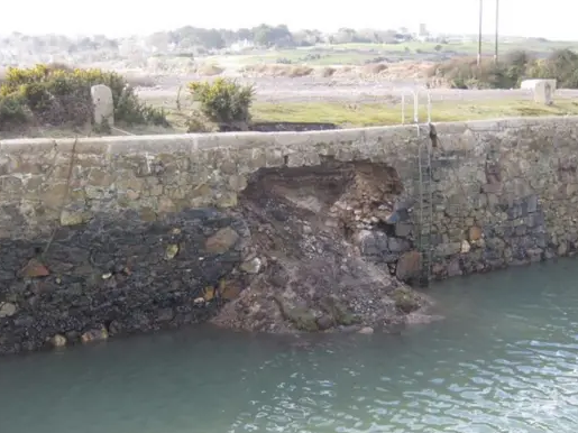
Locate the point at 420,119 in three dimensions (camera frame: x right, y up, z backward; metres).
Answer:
(3.54, 2.62, -21.68)

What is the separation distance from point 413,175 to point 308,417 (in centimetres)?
712

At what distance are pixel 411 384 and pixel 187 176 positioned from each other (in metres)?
5.13

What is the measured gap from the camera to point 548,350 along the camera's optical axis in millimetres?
13064

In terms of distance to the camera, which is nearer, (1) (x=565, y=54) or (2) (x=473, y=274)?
(2) (x=473, y=274)

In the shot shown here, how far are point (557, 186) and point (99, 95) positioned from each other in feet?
34.7

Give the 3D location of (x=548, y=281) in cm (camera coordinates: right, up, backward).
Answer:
(550, -137, -1701)

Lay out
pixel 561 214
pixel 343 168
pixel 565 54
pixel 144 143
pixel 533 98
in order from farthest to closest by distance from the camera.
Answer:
pixel 565 54, pixel 533 98, pixel 561 214, pixel 343 168, pixel 144 143

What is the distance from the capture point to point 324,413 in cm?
1085

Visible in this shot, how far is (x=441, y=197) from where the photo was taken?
16801mm

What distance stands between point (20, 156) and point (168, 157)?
7.87 ft

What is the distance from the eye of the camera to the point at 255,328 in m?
13.7

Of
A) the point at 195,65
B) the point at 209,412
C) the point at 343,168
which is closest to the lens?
the point at 209,412

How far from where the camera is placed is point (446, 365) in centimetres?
1244

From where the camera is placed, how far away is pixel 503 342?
528 inches

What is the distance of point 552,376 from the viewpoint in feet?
39.5

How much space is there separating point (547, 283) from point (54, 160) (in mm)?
10272

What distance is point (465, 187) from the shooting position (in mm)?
17157

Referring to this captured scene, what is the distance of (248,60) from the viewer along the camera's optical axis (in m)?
78.3

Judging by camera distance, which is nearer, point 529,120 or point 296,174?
point 296,174

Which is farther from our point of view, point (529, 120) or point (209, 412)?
point (529, 120)

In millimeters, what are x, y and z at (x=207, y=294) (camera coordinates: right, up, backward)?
(-1430, -1362, -14047)

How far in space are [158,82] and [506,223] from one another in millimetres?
18664
